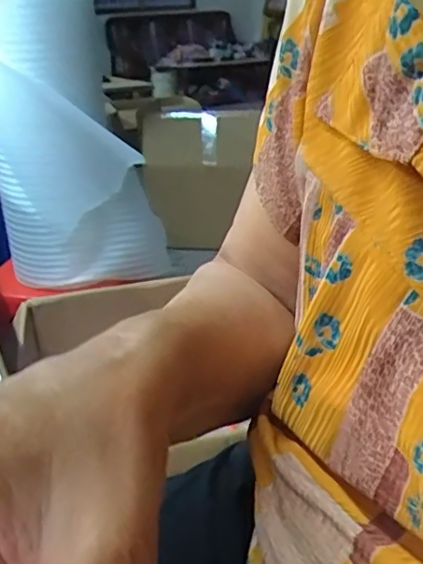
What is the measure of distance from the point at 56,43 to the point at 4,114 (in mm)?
153

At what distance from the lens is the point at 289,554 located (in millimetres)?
244

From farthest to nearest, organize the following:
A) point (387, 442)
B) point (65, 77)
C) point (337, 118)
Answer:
point (65, 77), point (337, 118), point (387, 442)

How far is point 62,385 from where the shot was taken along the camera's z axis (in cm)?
14.8

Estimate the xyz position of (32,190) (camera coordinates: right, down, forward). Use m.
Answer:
(-0.316, -0.160, 1.001)

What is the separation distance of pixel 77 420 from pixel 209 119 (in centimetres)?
259.4

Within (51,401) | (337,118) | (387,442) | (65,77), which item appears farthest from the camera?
(65,77)

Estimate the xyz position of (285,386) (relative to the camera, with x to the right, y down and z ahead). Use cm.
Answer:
(3.4, 4.8, 26.2)

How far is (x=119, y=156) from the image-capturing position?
1.010 metres

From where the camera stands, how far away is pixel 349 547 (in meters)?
0.225

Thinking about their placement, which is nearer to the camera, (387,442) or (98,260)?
(387,442)

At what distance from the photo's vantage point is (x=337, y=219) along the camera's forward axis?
9.48 inches

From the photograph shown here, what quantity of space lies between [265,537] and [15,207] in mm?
923

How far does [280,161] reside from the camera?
30.0cm

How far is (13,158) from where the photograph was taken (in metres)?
1.043

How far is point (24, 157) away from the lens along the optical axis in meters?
1.032

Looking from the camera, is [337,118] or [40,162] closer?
[337,118]

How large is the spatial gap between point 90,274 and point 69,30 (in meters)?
0.432

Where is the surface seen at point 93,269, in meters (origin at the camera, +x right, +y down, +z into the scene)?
(-0.220, -0.023, 1.060)

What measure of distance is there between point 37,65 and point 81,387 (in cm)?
93.6

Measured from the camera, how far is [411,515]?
0.645 feet

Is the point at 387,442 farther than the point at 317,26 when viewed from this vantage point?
No

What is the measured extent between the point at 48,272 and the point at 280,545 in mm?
852
